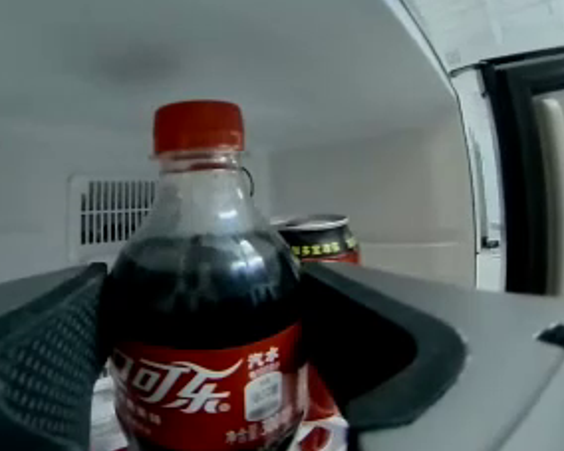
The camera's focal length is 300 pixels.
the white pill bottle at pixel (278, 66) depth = not in the image
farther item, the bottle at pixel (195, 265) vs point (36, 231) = point (36, 231)
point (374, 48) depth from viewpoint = 0.109 m
